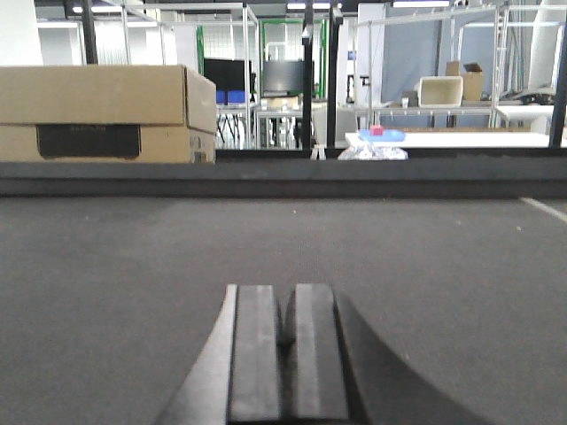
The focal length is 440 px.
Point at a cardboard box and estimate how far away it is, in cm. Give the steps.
Position in the image: (24, 143)
Endpoints: (107, 126), (107, 162)
Size in pixels = 162 - 126 = 36 px
Physical size ≈ 8.1 cm
Depth = focal length * physical size / size in pixels = 440 * 8.1 / 36 = 99.0 cm
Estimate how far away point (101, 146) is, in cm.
99.5
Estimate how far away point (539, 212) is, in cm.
81.4
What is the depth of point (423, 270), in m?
0.58
